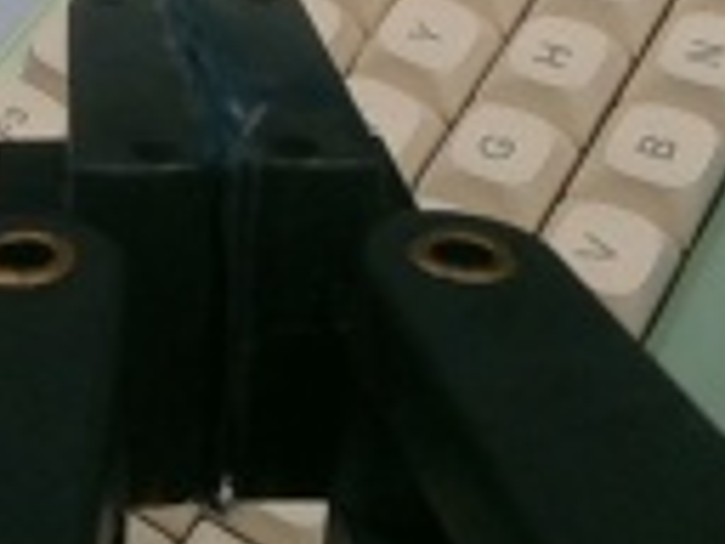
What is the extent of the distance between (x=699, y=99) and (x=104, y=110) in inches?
4.64

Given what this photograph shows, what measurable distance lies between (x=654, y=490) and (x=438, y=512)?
13 millimetres

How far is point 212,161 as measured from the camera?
0.087m

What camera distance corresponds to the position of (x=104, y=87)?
9.5 cm

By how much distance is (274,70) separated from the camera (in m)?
0.099

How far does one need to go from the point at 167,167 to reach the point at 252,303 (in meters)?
0.011

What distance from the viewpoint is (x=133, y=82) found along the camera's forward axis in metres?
0.096

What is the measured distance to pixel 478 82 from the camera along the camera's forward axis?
19.6 cm

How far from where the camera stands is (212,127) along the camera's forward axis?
0.302 feet

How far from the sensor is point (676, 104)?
0.620ft

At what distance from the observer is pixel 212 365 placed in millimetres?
91

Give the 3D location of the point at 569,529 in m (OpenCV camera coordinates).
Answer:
(0.009, 0.012, 0.062)

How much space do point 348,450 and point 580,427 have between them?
0.025 m

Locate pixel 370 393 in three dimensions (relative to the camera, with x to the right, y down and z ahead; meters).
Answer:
(0.000, 0.008, 0.084)

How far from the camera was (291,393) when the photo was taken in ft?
0.302

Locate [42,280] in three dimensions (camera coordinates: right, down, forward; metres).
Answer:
(-0.020, 0.001, 0.075)
